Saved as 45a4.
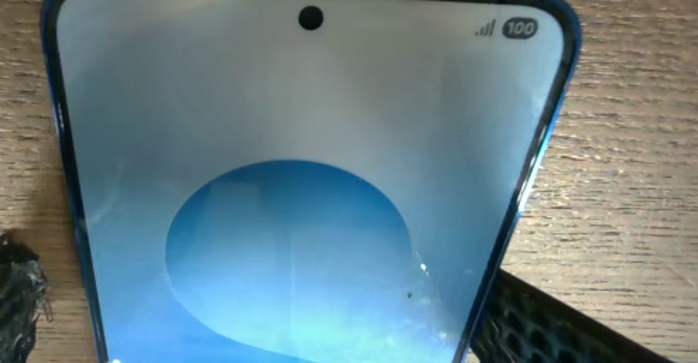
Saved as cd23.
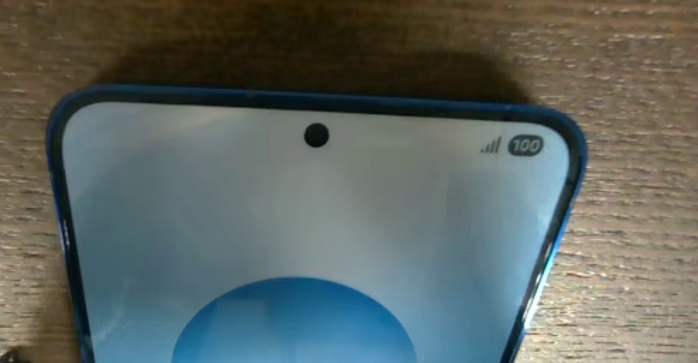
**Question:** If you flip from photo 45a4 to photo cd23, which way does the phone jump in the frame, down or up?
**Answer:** down

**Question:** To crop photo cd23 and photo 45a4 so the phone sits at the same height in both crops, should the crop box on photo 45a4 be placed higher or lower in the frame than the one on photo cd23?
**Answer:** higher

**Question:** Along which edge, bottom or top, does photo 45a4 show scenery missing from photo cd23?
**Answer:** bottom

